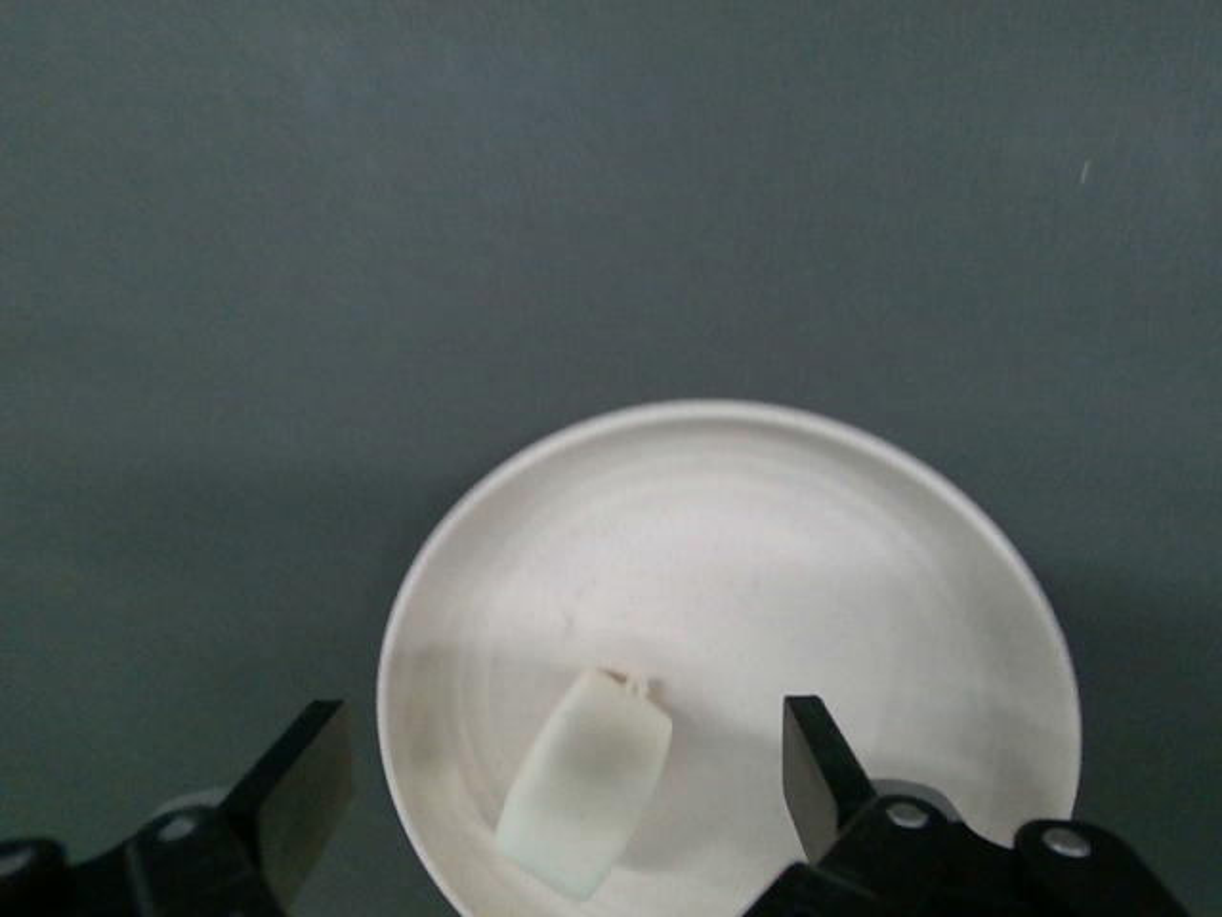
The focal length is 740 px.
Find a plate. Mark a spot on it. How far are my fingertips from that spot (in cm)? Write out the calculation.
Where the fingertips would meet: pixel (570, 746), depth ≈ 16.4 cm
Plate: pixel (732, 553), depth ≈ 21.9 cm
Forward = object depth - fingertip depth = 21.9 - 16.4 = 5.5 cm
Right of the fingertips ≈ 4.4 cm
Down from the fingertips ≈ -3.7 cm
Straight-line distance = sqrt(forward^2 + right^2 + down^2) = sqrt(5.5^2 + 4.4^2 + (-3.7)^2) = 8.0 cm
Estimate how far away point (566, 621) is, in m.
0.228
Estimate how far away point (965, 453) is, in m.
0.209
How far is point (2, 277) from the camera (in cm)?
24.4
